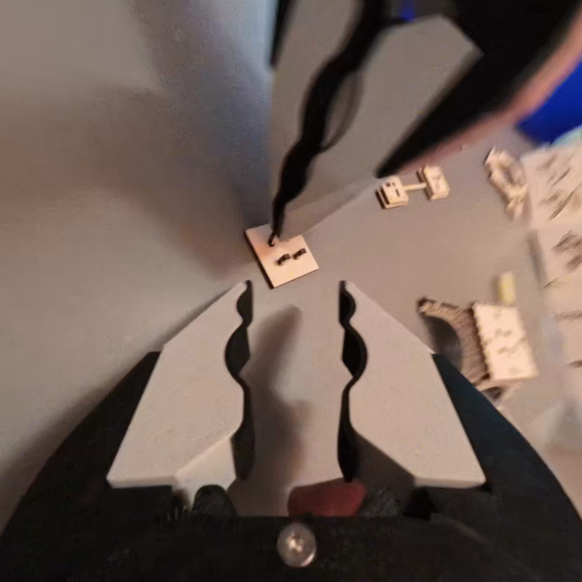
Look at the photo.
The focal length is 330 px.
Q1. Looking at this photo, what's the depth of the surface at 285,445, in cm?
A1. Its depth is about 14.4 centimeters.

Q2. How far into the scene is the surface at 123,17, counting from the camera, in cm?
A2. Estimated at 17.4 centimeters.

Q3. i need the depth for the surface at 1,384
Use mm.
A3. I'd say 106 millimeters.

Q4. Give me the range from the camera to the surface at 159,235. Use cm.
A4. Somewhere near 14.8 centimeters.

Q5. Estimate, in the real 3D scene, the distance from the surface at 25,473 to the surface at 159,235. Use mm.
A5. Roughly 97 millimeters.

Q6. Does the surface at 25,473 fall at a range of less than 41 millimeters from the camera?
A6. Nope.

